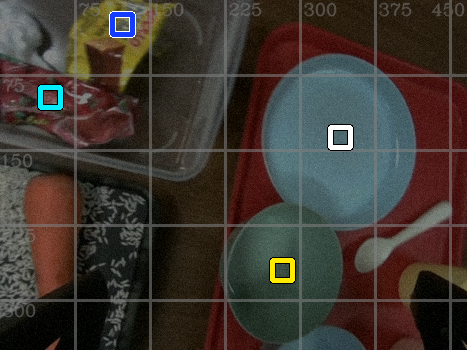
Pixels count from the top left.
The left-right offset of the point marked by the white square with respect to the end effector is 3.4 inches right.
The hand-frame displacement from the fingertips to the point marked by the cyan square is 6.4 inches left, 0.8 inches up and 6.8 inches forward.
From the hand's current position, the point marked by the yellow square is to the right.
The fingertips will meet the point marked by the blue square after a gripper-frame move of 4.5 inches left, 2.8 inches up and 8.2 inches forward.
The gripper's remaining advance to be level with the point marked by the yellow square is 7.0 inches.
